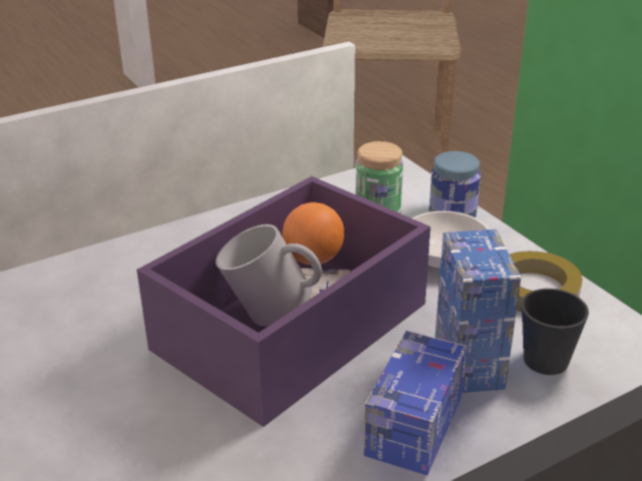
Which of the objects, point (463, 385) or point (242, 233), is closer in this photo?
point (463, 385)

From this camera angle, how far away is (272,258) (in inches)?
40.55

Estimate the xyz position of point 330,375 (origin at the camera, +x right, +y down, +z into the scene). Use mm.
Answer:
(11, 159, 1029)

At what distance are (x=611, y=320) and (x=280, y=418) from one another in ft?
1.477

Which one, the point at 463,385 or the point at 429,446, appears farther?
the point at 463,385

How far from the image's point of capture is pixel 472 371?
3.239ft

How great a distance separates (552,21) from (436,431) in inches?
33.74

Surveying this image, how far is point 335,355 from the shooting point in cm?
102.1

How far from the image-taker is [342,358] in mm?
1036

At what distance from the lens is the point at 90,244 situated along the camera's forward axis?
147.2 cm

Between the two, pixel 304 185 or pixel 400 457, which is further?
pixel 304 185

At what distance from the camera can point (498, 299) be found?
0.935 metres

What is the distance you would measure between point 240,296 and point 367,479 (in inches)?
11.05

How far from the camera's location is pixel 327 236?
1.066 meters

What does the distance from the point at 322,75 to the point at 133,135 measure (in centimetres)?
35.8

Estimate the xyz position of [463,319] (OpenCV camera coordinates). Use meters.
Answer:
(0.154, 0.085, 0.945)

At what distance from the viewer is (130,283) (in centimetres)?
119.4
